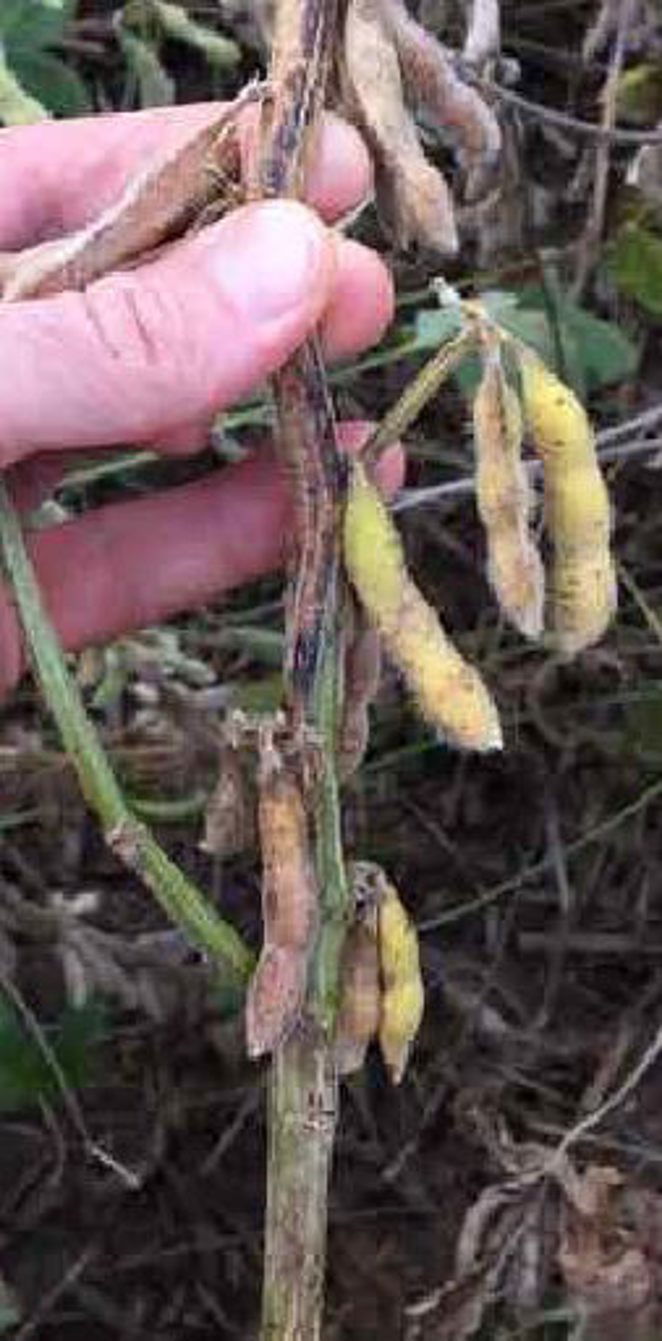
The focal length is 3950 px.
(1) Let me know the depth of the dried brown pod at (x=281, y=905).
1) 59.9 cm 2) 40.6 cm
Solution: 1) 59.9 cm
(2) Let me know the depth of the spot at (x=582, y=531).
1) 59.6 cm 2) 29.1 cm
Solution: 1) 59.6 cm
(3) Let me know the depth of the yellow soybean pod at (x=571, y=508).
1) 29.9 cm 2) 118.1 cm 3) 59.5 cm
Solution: 3) 59.5 cm
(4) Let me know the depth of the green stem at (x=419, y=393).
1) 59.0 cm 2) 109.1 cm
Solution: 1) 59.0 cm
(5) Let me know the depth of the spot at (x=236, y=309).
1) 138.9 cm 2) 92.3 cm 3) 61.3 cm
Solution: 3) 61.3 cm
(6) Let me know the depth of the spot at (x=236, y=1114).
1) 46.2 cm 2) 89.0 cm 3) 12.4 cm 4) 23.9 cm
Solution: 2) 89.0 cm
